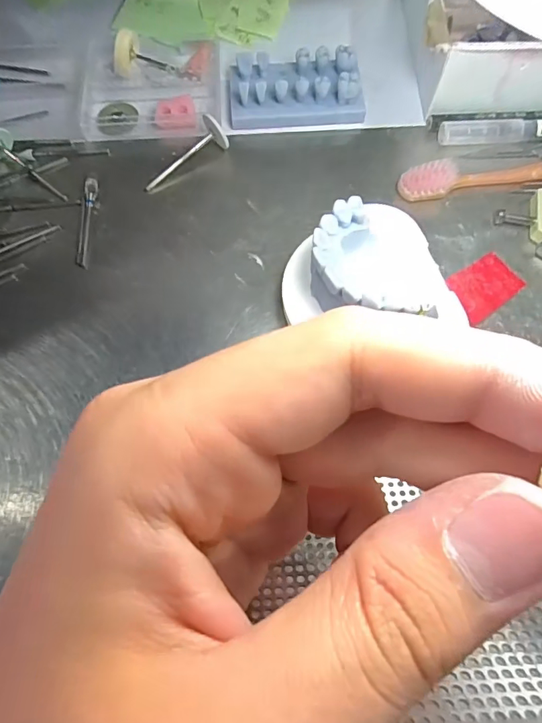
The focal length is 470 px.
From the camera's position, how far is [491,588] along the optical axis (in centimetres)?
7.1

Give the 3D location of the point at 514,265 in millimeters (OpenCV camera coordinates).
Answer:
(111, -44, 214)

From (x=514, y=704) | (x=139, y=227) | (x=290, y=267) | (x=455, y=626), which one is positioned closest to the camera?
(x=455, y=626)

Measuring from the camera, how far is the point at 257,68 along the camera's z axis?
247 mm

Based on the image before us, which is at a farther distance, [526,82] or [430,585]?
[526,82]

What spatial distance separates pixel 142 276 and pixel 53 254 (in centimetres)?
4.4

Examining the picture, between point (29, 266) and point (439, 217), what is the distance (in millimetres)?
192

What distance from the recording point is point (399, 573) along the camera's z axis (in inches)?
2.79

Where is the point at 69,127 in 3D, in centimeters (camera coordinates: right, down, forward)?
(-10.5, -12.1, 24.4)

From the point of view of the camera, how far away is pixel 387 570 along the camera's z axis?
7.1 cm

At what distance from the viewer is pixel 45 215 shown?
22.6cm

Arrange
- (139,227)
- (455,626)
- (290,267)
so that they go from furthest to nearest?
(139,227) → (290,267) → (455,626)

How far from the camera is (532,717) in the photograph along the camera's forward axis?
0.107 m

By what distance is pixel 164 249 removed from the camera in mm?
218

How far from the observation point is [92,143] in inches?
9.60

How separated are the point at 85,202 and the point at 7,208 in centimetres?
3.8

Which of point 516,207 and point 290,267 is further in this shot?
point 516,207

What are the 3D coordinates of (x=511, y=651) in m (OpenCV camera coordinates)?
(0.063, 0.076, 0.123)

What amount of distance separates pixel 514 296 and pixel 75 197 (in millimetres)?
211

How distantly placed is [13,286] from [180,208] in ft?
0.277

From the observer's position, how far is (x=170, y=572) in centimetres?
7.3

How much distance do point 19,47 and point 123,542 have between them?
310 mm

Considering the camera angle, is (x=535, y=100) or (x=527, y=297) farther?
(x=535, y=100)
